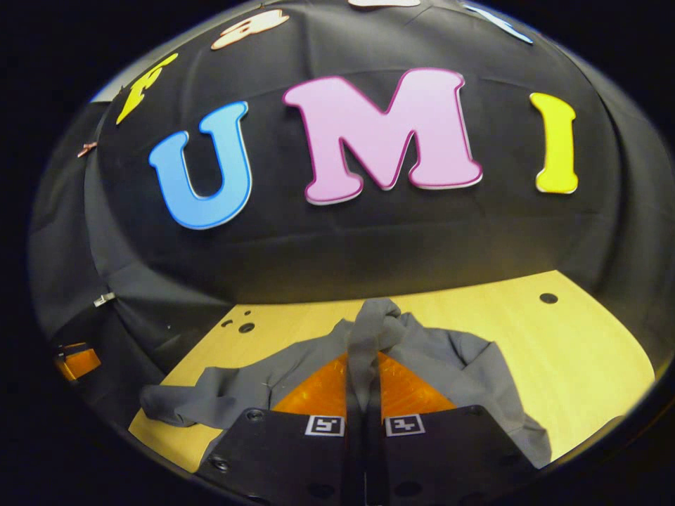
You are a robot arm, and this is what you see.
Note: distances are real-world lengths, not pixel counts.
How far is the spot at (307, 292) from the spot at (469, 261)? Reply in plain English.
The real-world distance between the spot at (307, 292) and the spot at (469, 261) is approximately 440 mm.
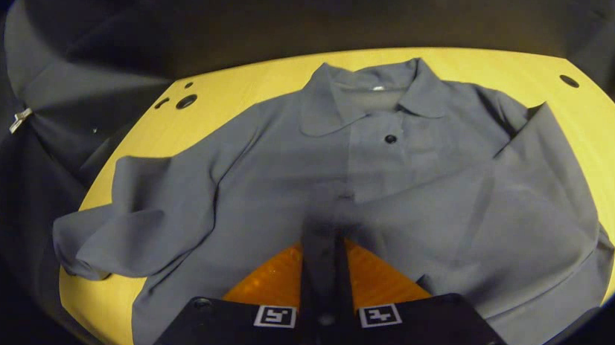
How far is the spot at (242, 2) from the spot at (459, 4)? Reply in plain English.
The real-world distance between the spot at (242, 2) and the spot at (459, 4) is approximately 400 mm.
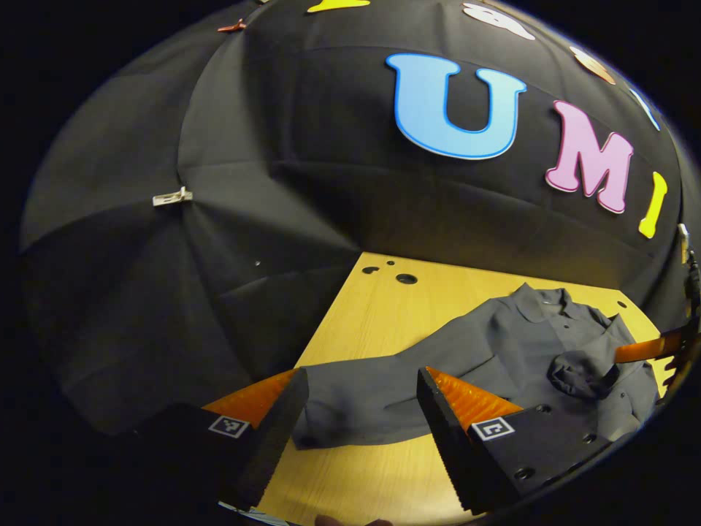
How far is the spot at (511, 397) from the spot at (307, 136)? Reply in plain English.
The real-world distance between the spot at (511, 397) and the spot at (307, 136) is approximately 681 mm.
